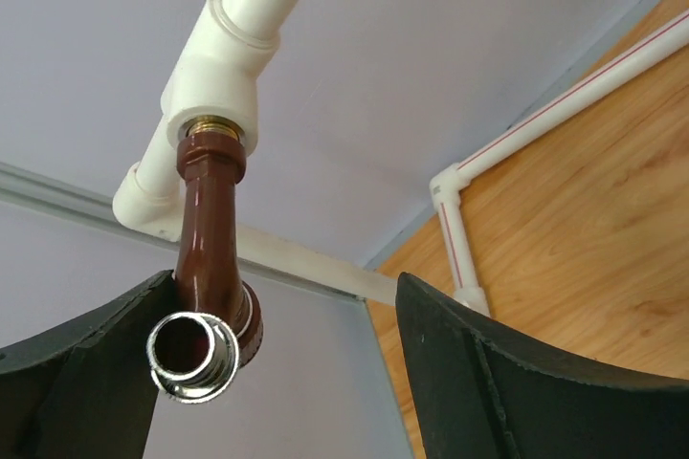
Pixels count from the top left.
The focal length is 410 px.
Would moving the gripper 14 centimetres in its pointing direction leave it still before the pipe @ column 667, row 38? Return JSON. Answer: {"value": true}
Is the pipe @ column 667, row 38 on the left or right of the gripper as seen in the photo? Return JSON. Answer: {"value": "right"}
